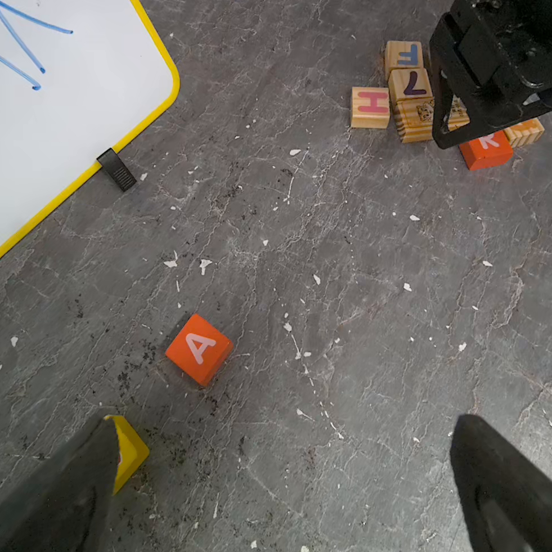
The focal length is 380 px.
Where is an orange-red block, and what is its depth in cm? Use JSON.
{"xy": [485, 152], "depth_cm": 28.3}
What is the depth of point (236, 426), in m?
0.228
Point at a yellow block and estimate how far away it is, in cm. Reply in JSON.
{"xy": [133, 448], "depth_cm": 21.0}
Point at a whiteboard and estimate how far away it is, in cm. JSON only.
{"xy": [50, 77], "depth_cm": 24.6}
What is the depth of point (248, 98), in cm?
33.2
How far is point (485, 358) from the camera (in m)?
0.239
